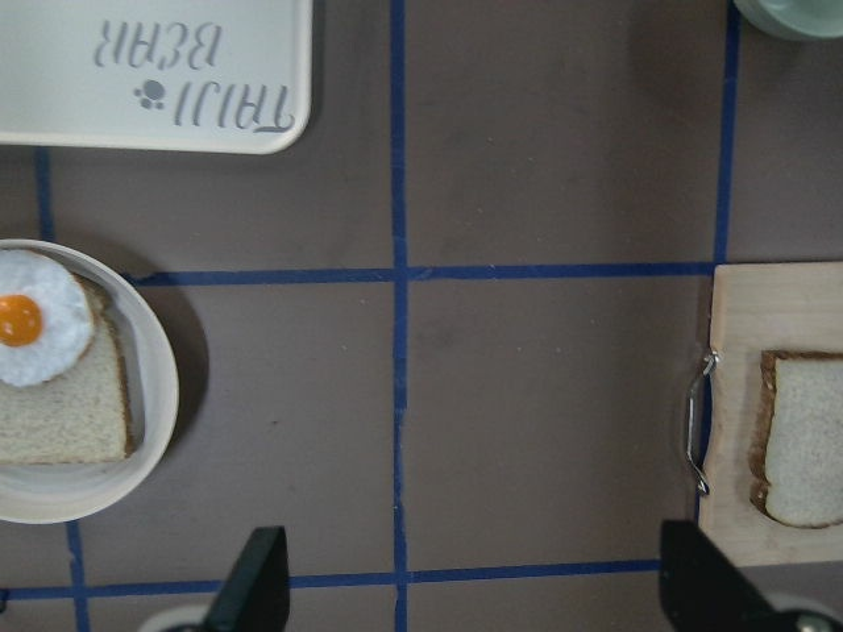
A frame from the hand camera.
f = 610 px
Input: For someone facing the lens head-on, which arm, right or left, would have to reach across their body to touch the plate at <42, 494>?
Output: left
Input: In the camera image, which way should you move to go from the fried egg at <45, 312> toward the bread at <797, 447>, right or left?
Output: right
Input: To find the plate at <42, 494> in a copy of this photo flipped top-to-bottom, should you look on the right or left?
Output: left
Input: Cutting a strip off one side of this photo to lose the fried egg at <45, 312> but keep the bread at <797, 447>, which side should I cut, left or right?
Output: left
